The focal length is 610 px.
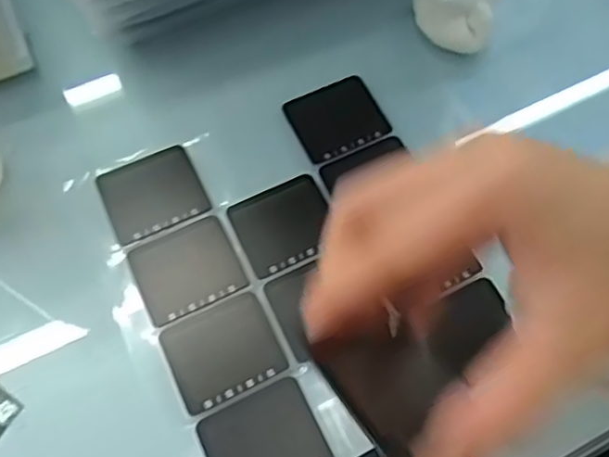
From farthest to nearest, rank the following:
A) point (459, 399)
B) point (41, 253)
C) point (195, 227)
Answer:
point (41, 253), point (195, 227), point (459, 399)

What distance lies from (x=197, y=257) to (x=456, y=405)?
218 mm

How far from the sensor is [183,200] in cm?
37.3

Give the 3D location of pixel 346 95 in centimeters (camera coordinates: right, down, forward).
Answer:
(2.8, -8.3, 38.8)

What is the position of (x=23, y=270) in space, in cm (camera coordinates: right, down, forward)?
(-20.1, 3.1, 47.5)

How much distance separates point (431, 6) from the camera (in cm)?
39.0

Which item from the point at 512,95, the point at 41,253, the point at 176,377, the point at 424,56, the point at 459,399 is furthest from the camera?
the point at 512,95

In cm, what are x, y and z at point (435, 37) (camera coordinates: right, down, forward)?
(8.7, -12.5, 40.0)

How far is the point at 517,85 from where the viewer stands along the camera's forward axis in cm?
56.7

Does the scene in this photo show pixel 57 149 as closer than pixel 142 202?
No

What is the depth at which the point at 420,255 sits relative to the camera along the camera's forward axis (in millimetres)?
174

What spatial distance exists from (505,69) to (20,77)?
399mm

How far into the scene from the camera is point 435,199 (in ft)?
0.58

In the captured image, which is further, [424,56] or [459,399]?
[424,56]

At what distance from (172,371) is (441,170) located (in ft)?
0.66

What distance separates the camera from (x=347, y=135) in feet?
1.24

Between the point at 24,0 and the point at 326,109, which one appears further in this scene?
the point at 24,0

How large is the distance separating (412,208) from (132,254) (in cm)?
21.7

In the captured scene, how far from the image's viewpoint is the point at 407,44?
42.5cm

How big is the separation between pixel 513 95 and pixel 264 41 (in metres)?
0.25

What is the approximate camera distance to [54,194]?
491mm

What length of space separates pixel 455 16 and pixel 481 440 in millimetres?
300

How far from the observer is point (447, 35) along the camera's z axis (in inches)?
15.48
